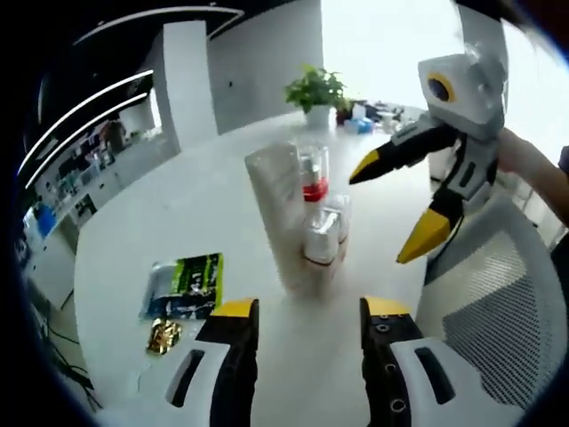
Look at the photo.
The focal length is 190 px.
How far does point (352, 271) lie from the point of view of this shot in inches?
9.9 inches.
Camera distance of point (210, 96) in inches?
79.6 inches.
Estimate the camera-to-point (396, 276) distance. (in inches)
9.3 inches.
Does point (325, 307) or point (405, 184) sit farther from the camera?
Point (405, 184).
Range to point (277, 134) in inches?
34.1 inches.
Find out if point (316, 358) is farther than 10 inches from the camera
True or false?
False.
